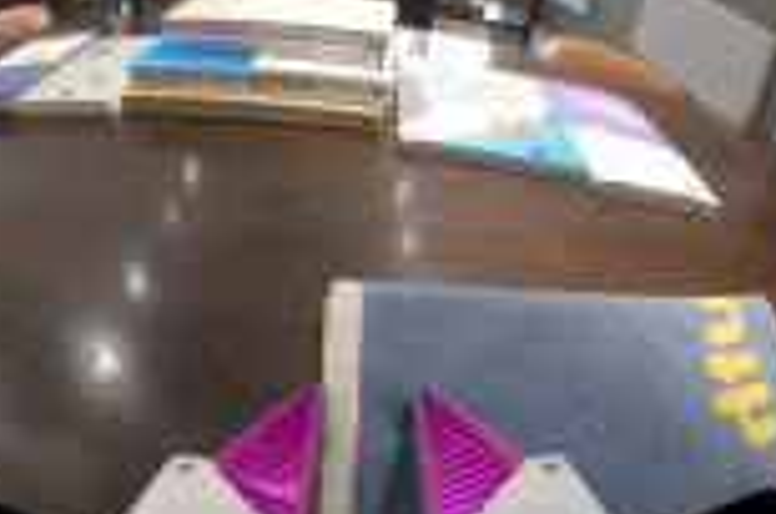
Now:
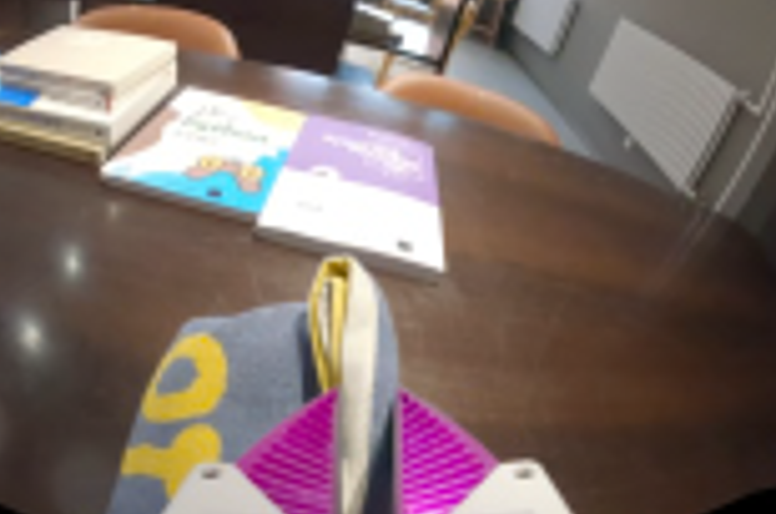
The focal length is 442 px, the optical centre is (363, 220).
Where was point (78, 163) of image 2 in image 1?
[345, 132]
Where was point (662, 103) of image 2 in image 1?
[707, 53]
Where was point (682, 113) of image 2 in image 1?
[728, 62]
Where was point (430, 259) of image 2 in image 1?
[711, 199]
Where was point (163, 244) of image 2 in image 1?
[527, 210]
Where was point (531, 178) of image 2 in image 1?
[696, 129]
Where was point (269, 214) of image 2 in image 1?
[597, 169]
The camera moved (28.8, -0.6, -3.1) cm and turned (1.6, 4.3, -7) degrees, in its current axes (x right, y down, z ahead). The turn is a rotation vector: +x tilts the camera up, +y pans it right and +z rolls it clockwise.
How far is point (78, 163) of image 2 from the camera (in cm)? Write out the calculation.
Same point in image 1: (345, 132)
Lens distortion: too large to triangulate
Depth by eye ~ 42.3 cm
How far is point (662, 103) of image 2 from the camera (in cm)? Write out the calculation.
Same point in image 1: (707, 53)
Lens distortion: too large to triangulate
Depth by eye ~ 225.0 cm
